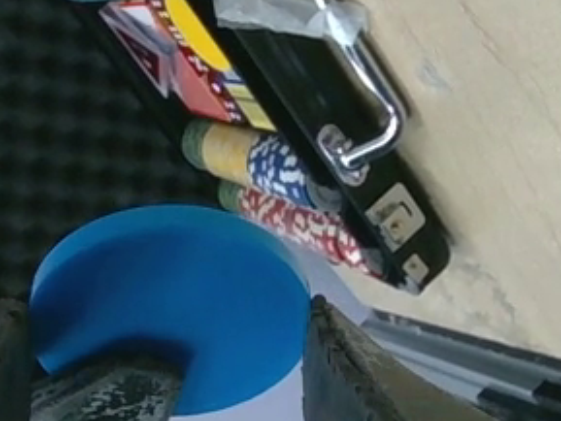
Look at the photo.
> Which object, the surface at [18, 18] or the surface at [284, 179], has more distance to the camera?
the surface at [18, 18]
> Which object, the surface at [400, 210] or the surface at [404, 80], has more distance to the camera?
the surface at [400, 210]
> Which object, the surface at [257, 354] or the surface at [336, 132], has more distance to the camera?
the surface at [336, 132]
> How far from the camera would you say the surface at [488, 282] is? Use cm. A rough figure will do.
47 cm
> Straight-line distance, the surface at [257, 354] to the surface at [488, 282]? Use cm. A rough figure will do.
34 cm
> Kindly provide the distance between the surface at [336, 132] and the surface at [18, 18]. Use cm. A rough figure will do.
25 cm
